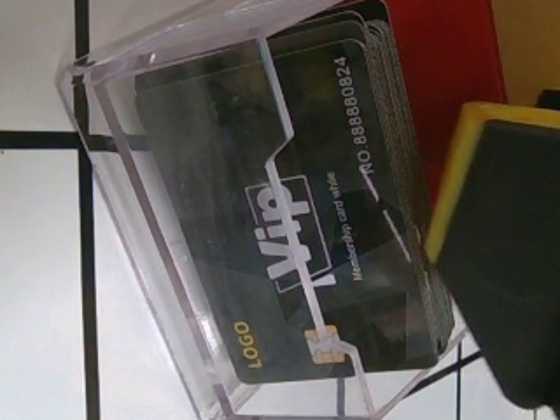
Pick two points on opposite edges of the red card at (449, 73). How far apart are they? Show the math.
True size ≈ 2.2 cm
Edges: (407, 85), (500, 59)
Size in pixels = √((500 - 407)² + (85 - 59)²) = 97 px
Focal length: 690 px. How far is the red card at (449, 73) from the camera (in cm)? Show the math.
Distance from the camera = focal length × true size / size in pixels = 690 × 2.2 / 97 = 15.6 cm
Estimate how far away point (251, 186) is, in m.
0.163
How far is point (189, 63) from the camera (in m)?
0.155
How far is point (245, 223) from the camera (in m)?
0.166
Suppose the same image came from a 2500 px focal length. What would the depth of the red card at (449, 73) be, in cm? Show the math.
Distance from the camera = focal length × true size / size in pixels = 2500 × 2.2 / 97 = 56.7 cm
